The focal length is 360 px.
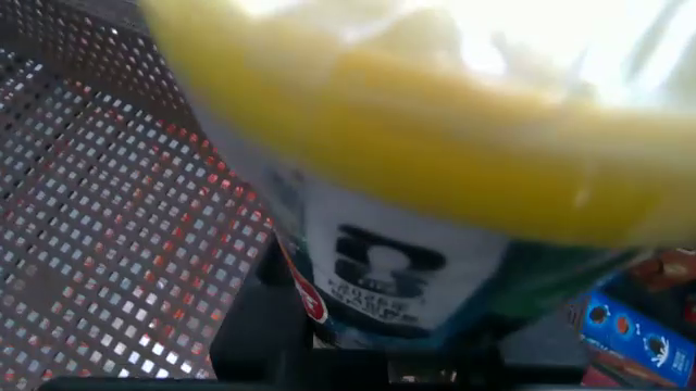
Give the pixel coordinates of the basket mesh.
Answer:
(98, 217)

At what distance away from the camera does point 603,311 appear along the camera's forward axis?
38.7 centimetres

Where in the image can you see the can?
(393, 270)

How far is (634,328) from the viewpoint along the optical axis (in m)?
0.38
